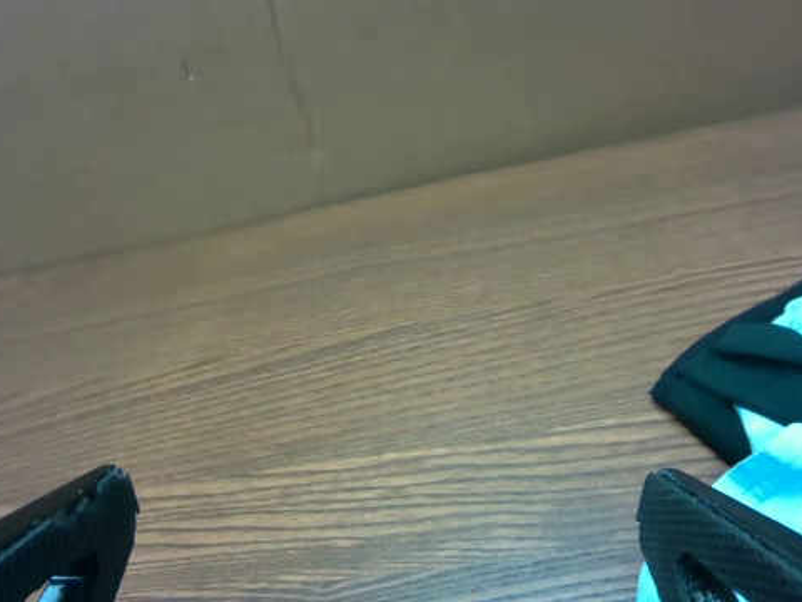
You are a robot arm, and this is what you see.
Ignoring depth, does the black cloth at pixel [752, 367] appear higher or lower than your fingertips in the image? Higher
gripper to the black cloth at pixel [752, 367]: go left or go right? Right
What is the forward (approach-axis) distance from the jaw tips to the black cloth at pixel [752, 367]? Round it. 17 centimeters
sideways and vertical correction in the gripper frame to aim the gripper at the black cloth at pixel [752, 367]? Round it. Right by 19 centimeters, down by 8 centimeters
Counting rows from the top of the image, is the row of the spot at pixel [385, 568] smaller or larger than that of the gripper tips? Larger
